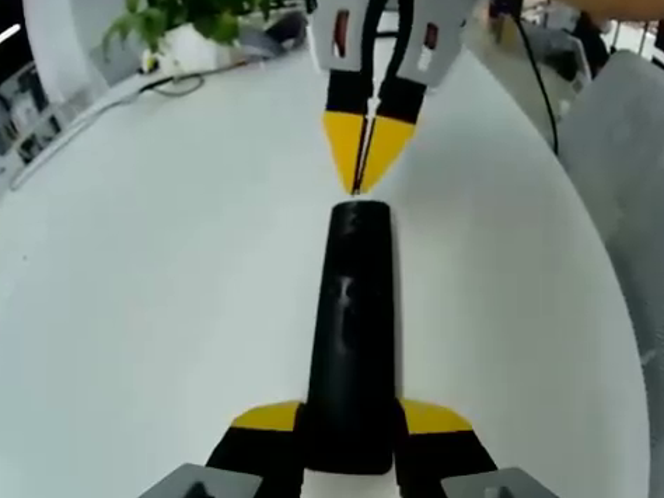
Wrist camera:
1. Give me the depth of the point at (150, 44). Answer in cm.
The distance from the camera to the point at (150, 44) is 44.0 cm.
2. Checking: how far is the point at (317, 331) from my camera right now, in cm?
The distance from the camera to the point at (317, 331) is 13.5 cm.
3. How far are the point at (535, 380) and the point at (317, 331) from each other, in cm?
Between the point at (535, 380) and the point at (317, 331), the distance is 11.5 cm.
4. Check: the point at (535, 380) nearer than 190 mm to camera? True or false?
True
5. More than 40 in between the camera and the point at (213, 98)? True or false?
False
